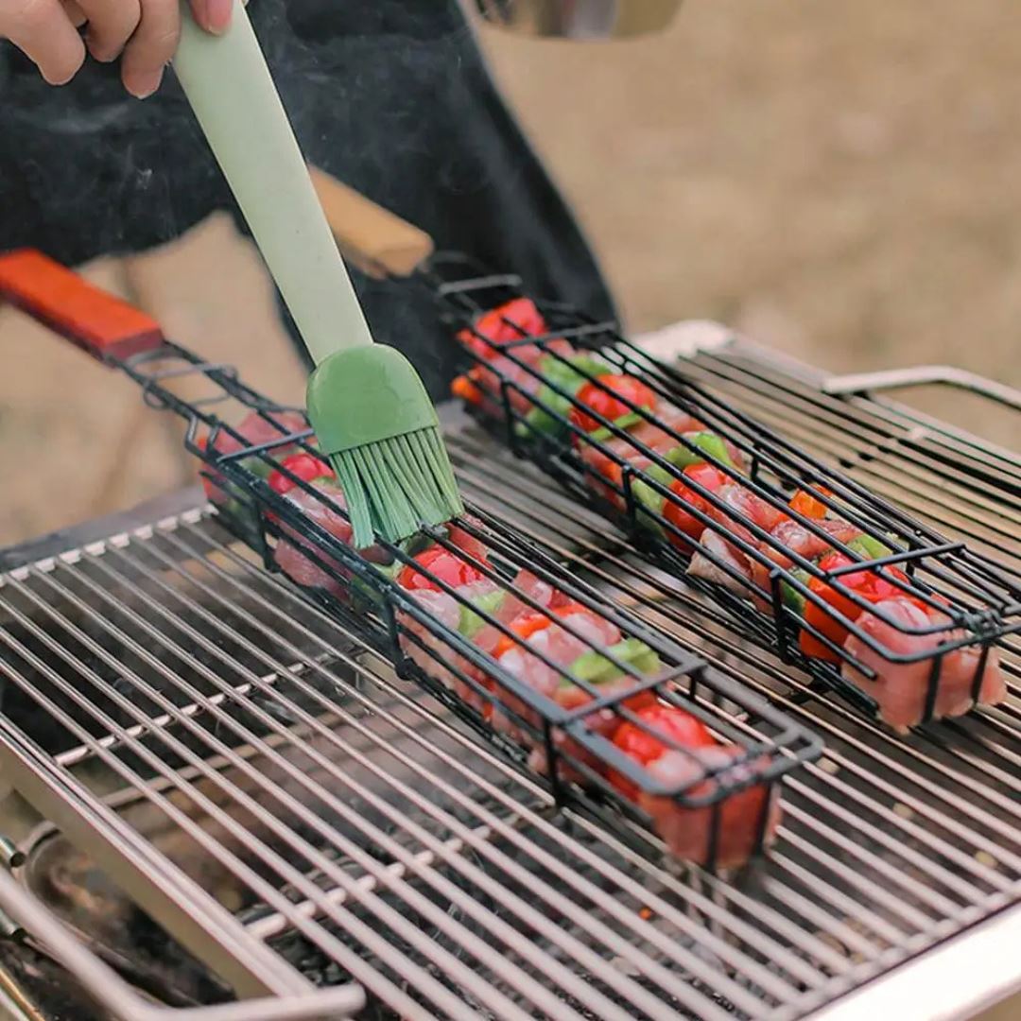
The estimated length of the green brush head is 59 mm.
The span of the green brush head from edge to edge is 35 mm.
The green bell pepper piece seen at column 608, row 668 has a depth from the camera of 580 mm.
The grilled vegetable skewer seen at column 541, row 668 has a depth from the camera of 587 mm.
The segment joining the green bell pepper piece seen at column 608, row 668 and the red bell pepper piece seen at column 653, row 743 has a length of 34 mm.
